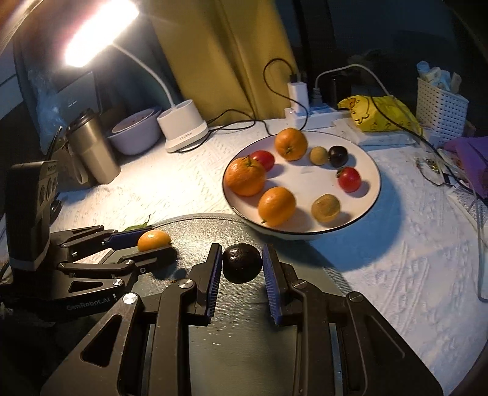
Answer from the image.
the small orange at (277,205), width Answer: 1.4 inches
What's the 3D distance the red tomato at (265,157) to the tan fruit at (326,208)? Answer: 4.1 inches
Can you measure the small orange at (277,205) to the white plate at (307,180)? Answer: 2.9 inches
